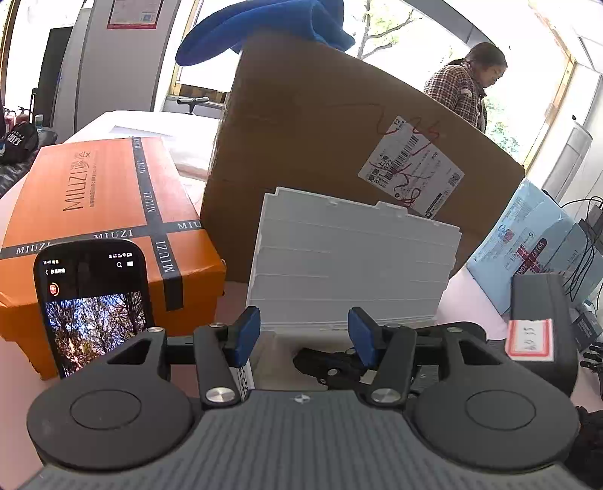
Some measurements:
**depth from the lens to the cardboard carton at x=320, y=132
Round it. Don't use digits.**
Twenty-four centimetres.

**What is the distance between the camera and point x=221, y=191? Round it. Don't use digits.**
Twenty-six centimetres.

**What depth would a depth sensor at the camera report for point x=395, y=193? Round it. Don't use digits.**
Thirty centimetres.

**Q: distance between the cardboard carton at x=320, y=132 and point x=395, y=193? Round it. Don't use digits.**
Twelve centimetres.

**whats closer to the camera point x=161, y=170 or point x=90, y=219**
Point x=90, y=219.

